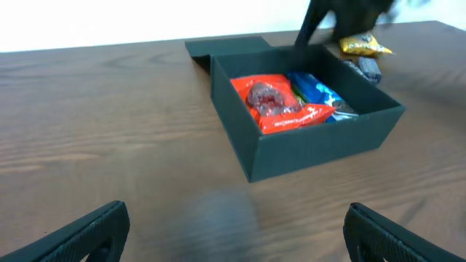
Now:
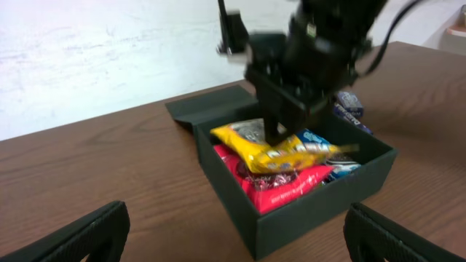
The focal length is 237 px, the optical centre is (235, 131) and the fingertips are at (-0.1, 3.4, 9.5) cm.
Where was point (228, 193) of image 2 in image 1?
[235, 120]
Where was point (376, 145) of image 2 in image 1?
[384, 99]
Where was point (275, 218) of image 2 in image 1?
[275, 142]
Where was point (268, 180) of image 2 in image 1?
[274, 108]
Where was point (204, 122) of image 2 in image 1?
[223, 55]
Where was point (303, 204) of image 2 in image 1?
[304, 135]
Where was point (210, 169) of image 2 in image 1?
[221, 99]
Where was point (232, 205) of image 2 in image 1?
[236, 132]
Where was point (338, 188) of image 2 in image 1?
[339, 129]
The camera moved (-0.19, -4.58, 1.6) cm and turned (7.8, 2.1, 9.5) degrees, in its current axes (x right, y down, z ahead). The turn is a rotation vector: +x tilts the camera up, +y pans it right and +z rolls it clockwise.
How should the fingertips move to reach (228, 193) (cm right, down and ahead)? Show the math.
Match in image 1: (235, 120)
Lens distortion: small
Without the rotation = (235, 120) rotated by (-7.8, -2.1, -9.5) degrees = (227, 153)
Parallax in y = 153 - 193 = -40 px
Pixels from centre = 153 - 131 = 22 px
Depth = (focal length × move down - pixels from centre × move ahead) / parallax = (237 × (-4.58) - 22 × 1.6) / (-40) = (-1085.46 - 35.2) / (-40) = -1120.66 / (-40) = 28.0 cm
Right of the camera ≈ -0.7 cm
Down from the camera ≈ 7.4 cm
From the fingertips = (right, down, depth) - fingertips = (-0.7, 7.4, 28.0) - (-0.1, 3.4, 9.5) = (-0.6, 4.0, 18.5) cm
Between the fingers? no
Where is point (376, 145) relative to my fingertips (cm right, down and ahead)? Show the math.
Match in image 1: (384, 99)
Lens distortion: small
Without the rotation = (384, 99) rotated by (-7.8, -2.1, -9.5) degrees = (366, 109)
Parallax in y = 109 - 145 = -36 px
Pixels from centre = 109 - 131 = -22 px
Depth = (focal length × move down - pixels from centre × move ahead) / parallax = (237 × (-4.58) - (-22) × 1.6) / (-36) = (-1085.46 - (-35.2)) / (-36) = -1050.26 / (-36) = 29.2 cm
Right of the camera ≈ 17.6 cm
Down from the camera ≈ 1.7 cm
From the fingertips = (right, down, depth) - fingertips = (17.6, 1.7, 29.2) - (-0.1, 3.4, 9.5) = (17.7, -1.7, 19.7) cm
Between the fingers? no
